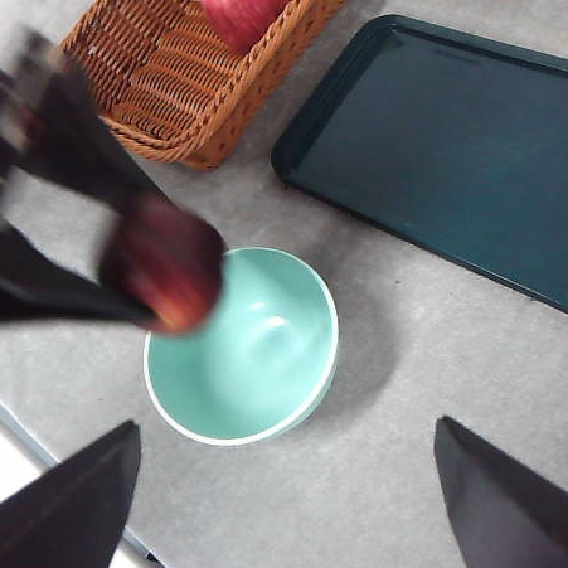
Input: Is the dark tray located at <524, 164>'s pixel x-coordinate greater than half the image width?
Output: yes
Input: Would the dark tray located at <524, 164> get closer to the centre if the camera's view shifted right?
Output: yes
